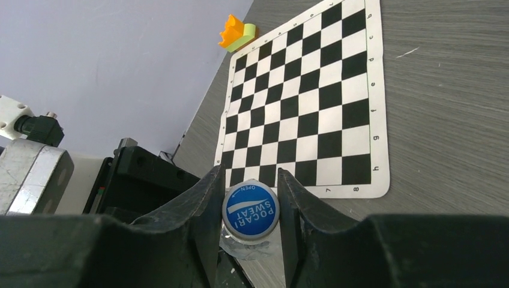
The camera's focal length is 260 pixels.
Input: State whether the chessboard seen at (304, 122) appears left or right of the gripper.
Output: right
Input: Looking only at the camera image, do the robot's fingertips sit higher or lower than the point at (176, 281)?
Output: higher
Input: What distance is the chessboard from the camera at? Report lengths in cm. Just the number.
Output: 39.4
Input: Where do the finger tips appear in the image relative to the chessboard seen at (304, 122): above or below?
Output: below
